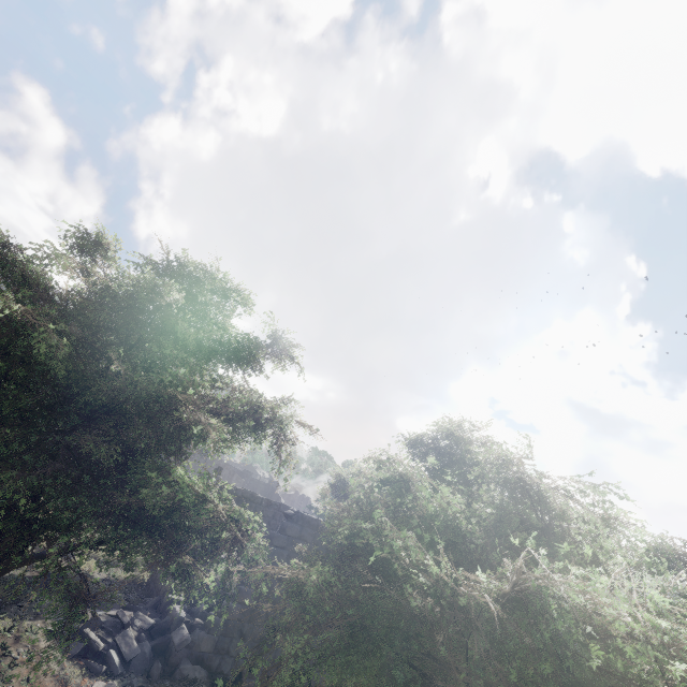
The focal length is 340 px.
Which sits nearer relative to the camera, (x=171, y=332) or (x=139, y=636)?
(x=171, y=332)

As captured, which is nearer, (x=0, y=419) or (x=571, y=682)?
(x=571, y=682)

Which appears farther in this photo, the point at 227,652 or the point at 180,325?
the point at 227,652

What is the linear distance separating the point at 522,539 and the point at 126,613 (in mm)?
11952

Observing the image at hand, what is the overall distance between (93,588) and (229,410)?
9.14 m

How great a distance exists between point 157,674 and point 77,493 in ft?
23.4

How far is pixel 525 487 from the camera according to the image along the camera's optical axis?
4.32 metres

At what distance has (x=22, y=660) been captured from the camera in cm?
757

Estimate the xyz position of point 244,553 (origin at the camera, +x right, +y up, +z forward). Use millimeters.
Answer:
(-1257, -2656, 4348)

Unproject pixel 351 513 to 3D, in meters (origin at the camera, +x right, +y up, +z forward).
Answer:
(0.19, -3.91, 7.90)

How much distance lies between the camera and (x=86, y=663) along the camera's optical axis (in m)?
8.35

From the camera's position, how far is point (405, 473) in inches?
158

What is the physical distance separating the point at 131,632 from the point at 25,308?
10060 millimetres

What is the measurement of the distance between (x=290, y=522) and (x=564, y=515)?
972 centimetres

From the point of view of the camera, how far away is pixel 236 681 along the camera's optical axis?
9867 mm

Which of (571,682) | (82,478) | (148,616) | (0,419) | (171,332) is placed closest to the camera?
(571,682)

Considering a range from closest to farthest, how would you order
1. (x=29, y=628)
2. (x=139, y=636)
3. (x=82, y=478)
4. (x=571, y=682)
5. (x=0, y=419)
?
(x=571, y=682)
(x=0, y=419)
(x=82, y=478)
(x=29, y=628)
(x=139, y=636)

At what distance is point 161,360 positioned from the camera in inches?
277

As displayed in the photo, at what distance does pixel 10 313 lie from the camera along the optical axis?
4.61m

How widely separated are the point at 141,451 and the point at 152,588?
9.65m

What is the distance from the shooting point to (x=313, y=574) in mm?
3285

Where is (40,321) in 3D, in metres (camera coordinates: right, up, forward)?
(-4.16, 0.30, 4.71)

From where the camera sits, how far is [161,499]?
464 centimetres
